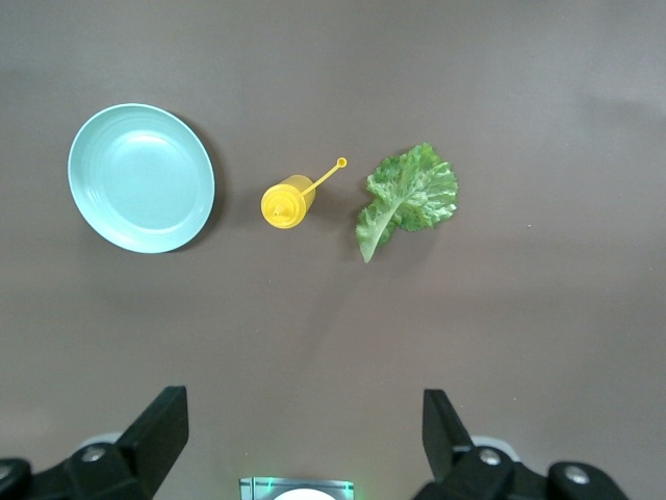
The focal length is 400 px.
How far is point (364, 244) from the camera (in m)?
0.550
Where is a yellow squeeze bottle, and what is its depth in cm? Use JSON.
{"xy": [287, 200], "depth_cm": 41.4}
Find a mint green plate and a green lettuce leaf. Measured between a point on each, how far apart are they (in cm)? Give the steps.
Mint green plate: pixel (142, 181), depth ≈ 55.9 cm
Green lettuce leaf: pixel (412, 184), depth ≈ 54.1 cm
Offset across the image ≈ 37.3 cm
Depth offset = 55.9 - 54.1 = 1.8 cm
Straight-line distance = √(offset across the image² + depth offset²) = √(37.3² + 1.8²) = 37.3 cm
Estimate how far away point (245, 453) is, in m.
0.679
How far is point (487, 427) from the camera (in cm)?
65.5
